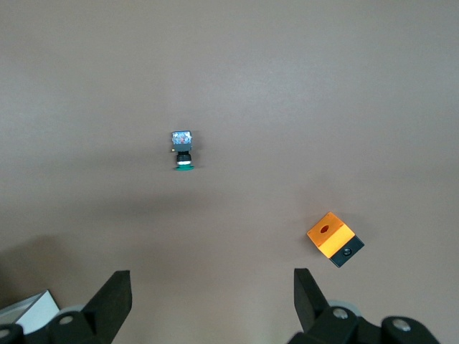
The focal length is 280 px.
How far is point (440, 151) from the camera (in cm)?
59.7
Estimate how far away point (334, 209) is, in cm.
61.3
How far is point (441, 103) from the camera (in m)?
0.577
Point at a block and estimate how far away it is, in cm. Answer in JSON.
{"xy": [333, 238], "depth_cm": 54.4}
